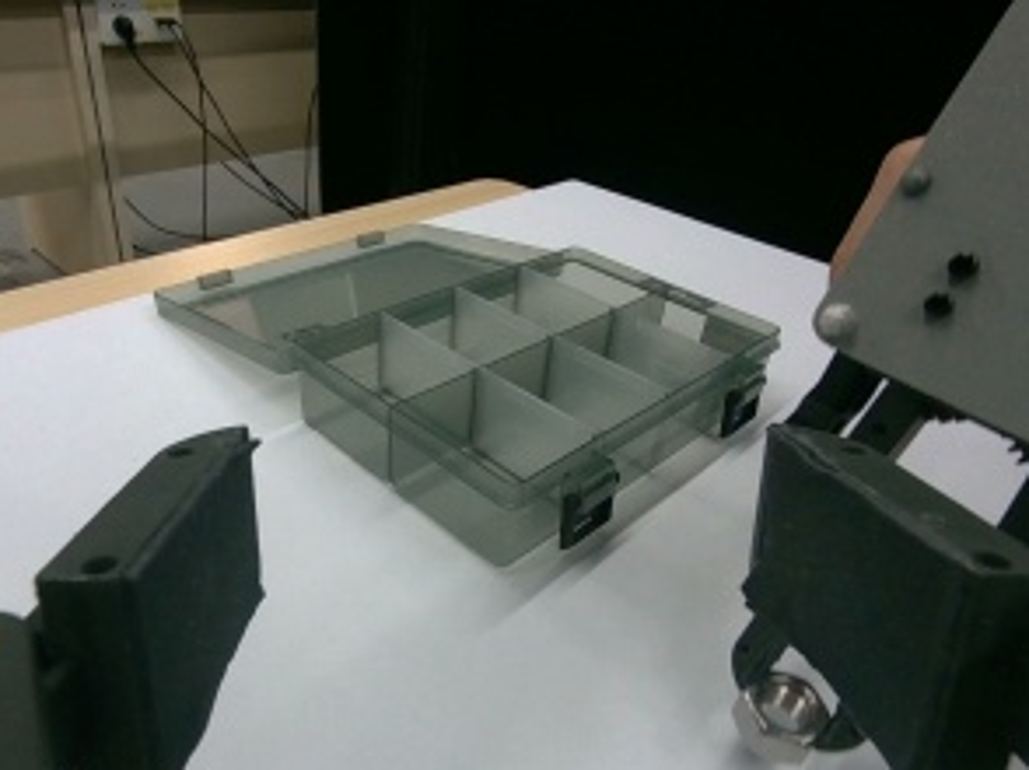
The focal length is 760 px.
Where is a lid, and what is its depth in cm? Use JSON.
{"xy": [250, 306], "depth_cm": 43.1}
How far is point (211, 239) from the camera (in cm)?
214.4
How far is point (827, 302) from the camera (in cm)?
13.5
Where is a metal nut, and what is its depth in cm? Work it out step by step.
Position in the image: (778, 712)
Edge pixels: (749, 748), (810, 687)
Span in the image = sqrt((810 - 749)^2 + (748 - 687)^2) = 86 px
True span ≈ 2.4 cm
Depth = focal length * true span / span in the image = 760 * 2.4 / 86 = 21.2 cm
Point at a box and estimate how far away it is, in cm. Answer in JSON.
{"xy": [516, 372], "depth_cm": 33.2}
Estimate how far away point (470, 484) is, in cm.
26.1
